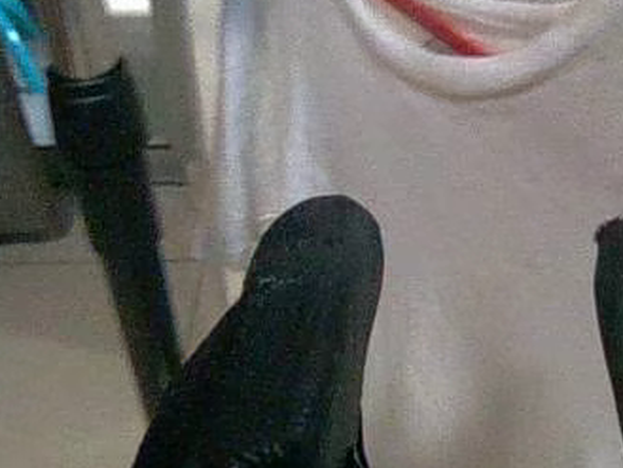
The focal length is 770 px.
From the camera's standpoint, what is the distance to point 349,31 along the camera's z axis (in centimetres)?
27.5

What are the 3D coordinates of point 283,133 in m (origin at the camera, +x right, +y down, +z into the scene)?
(-0.011, -0.043, 0.334)

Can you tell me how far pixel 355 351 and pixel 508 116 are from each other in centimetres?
15.7

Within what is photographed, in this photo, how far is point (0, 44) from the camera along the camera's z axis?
1.071m

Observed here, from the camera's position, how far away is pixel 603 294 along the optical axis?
0.093 m

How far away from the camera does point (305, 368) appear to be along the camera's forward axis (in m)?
0.068

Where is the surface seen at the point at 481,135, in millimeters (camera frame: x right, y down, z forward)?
(53, -30, 232)

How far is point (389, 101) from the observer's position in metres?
0.266

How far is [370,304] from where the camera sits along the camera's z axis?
0.086 m

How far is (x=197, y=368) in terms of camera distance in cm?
7.1

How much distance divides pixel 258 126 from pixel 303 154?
1.10 inches

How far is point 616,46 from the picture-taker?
6.74 inches

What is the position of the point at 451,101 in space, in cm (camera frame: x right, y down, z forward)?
(4.4, -4.2, 23.7)

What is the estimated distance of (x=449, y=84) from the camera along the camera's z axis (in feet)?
0.765
